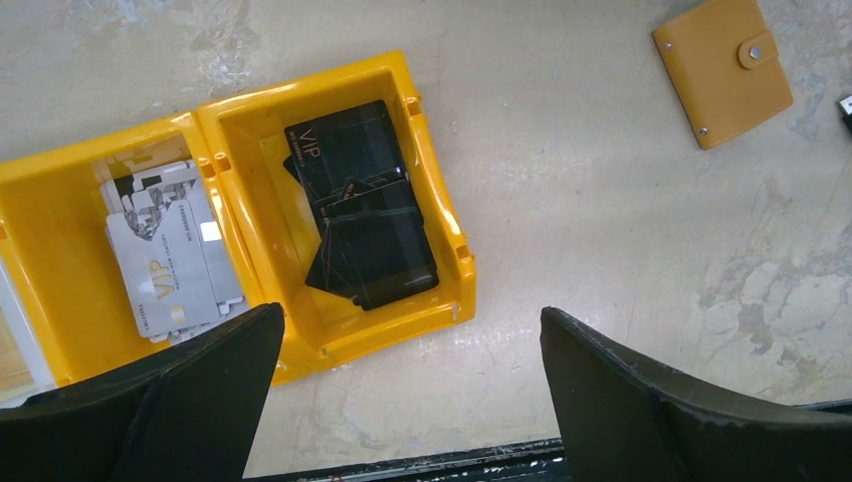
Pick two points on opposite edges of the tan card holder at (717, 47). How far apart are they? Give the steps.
True span ≈ 8.0 cm
Edge pixels: (675, 89), (775, 46)
Span in pixels = √((775 − 675)² + (89 − 46)²) = 109 px
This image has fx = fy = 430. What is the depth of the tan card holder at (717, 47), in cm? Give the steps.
Depth = focal length × true span / span in pixels = 430 × 8.0 / 109 = 31.6 cm
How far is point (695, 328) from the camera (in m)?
0.367
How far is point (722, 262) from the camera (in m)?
0.364
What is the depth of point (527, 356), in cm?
35.1
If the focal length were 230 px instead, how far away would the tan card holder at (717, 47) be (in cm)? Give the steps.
Depth = focal length × true span / span in pixels = 230 × 8.0 / 109 = 16.9 cm
